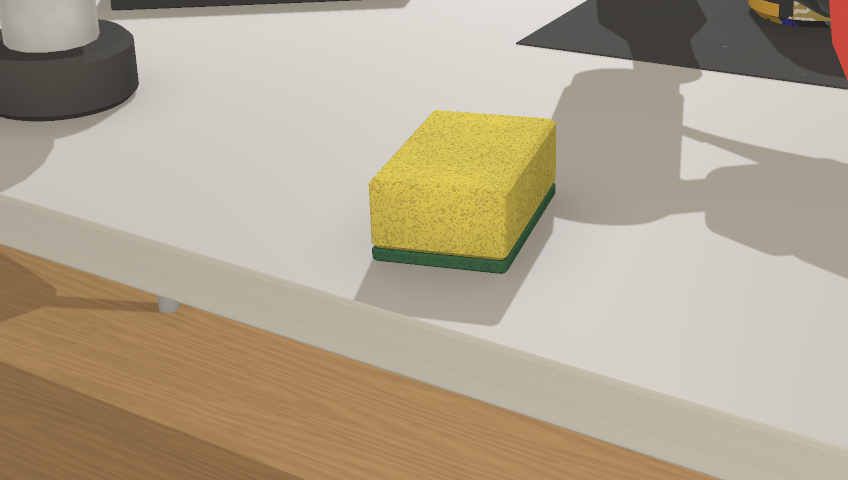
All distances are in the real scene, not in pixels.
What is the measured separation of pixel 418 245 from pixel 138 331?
1523 mm

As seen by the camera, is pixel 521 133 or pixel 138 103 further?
pixel 138 103

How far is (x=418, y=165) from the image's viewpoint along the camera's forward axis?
68.7cm

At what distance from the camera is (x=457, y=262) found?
676 mm

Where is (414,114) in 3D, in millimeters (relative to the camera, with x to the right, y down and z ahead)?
(-5, -69, 861)

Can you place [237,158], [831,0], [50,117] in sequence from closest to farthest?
[831,0], [237,158], [50,117]

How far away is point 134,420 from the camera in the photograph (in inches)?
75.94

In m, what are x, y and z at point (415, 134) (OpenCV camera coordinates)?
(-0.004, -0.049, 0.723)

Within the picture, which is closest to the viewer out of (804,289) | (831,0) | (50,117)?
(804,289)

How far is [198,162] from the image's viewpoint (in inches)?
31.69

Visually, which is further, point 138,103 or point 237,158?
point 138,103

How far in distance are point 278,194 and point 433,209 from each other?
0.120 metres

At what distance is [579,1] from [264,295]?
450mm

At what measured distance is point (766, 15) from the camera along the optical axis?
0.990m

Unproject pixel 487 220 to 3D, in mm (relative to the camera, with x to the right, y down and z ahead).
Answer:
(27, -8, 663)

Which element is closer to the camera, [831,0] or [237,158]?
[831,0]

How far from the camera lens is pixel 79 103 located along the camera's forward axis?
2.845 feet

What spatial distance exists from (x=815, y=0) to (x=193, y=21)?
0.447 meters

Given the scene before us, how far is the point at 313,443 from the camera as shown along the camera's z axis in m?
1.866

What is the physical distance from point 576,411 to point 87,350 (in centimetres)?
158.5

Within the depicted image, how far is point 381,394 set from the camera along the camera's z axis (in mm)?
1967

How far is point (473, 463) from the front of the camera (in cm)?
181.5

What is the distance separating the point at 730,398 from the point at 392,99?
0.366 metres
